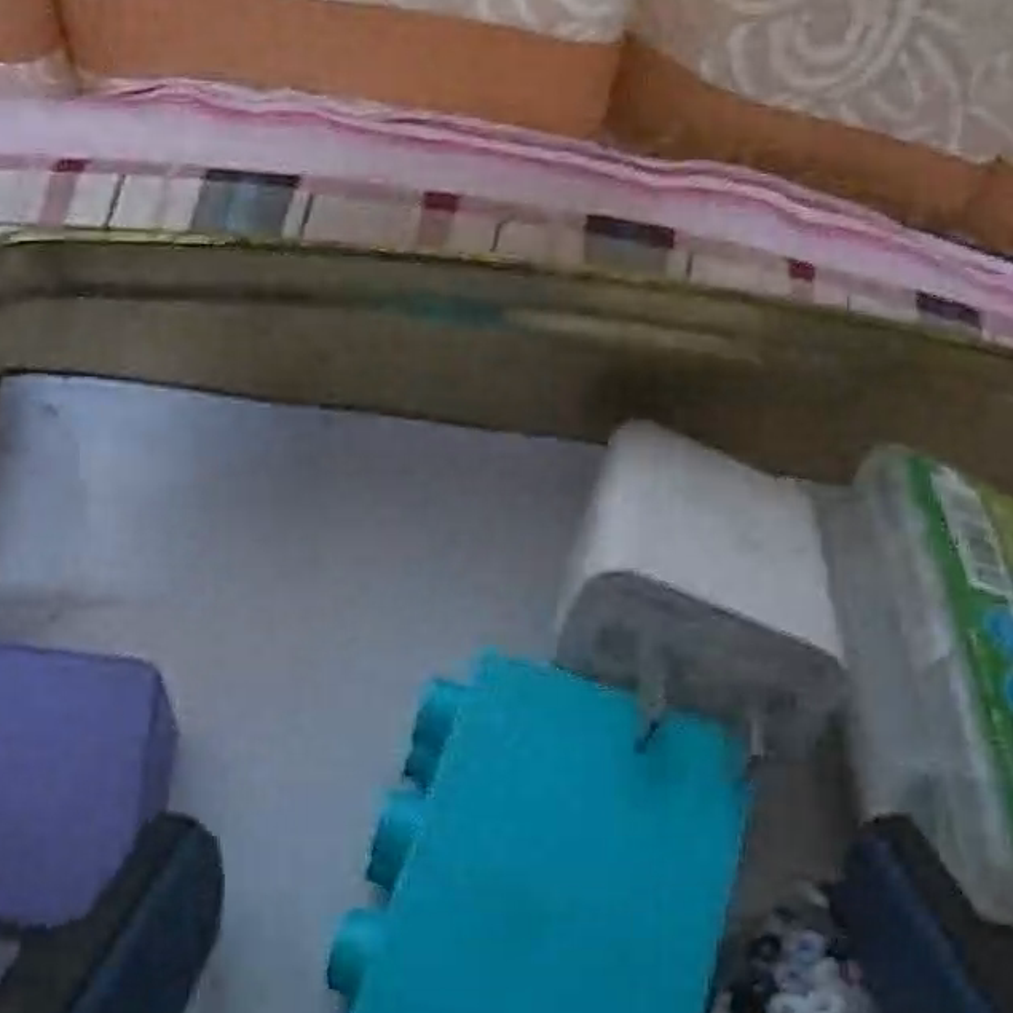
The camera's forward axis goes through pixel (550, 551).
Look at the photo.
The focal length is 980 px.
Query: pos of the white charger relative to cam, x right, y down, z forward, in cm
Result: [2.0, 0.3, 11.8]
